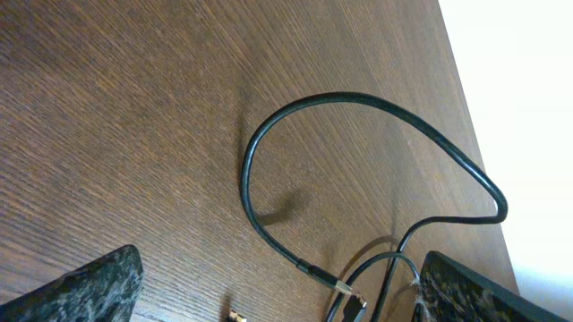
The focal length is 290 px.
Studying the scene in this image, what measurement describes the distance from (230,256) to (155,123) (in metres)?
0.100

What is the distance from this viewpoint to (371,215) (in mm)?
299

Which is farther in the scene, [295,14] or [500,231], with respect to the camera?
[500,231]

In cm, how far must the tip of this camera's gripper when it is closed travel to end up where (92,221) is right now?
10.9

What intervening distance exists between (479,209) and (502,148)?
0.406 feet

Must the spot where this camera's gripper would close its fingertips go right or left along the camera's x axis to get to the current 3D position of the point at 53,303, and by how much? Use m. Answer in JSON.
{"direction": "left", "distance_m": 0.047}

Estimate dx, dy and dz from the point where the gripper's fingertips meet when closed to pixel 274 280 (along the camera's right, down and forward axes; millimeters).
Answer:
(-9, 59, 132)

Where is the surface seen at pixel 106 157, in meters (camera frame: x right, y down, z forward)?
(-0.091, -0.002, 0.146)

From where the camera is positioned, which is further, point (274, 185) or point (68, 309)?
point (274, 185)

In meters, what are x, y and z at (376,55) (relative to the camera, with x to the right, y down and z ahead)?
(0.084, -0.100, 0.273)

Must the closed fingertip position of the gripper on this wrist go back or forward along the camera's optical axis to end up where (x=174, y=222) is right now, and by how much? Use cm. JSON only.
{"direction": "forward", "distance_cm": 7.6}

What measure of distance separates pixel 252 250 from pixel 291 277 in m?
0.050

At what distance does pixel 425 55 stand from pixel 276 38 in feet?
0.701

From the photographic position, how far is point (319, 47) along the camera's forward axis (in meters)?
0.226

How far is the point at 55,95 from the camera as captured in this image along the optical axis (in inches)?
5.12

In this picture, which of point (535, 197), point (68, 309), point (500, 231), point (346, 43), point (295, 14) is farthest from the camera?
point (500, 231)

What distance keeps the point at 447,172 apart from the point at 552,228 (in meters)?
0.313

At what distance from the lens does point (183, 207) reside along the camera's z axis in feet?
0.570

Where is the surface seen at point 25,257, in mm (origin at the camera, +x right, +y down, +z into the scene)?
(-119, 43, 131)

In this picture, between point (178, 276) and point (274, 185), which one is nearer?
point (178, 276)

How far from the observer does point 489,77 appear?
36.4 centimetres

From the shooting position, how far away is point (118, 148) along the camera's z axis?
14.9 cm

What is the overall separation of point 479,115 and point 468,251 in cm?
24.2

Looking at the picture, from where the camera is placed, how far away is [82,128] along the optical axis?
0.138 m

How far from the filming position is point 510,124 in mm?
402

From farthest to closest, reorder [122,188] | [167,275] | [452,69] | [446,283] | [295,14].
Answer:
[452,69], [295,14], [167,275], [122,188], [446,283]

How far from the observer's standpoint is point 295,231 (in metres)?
0.234
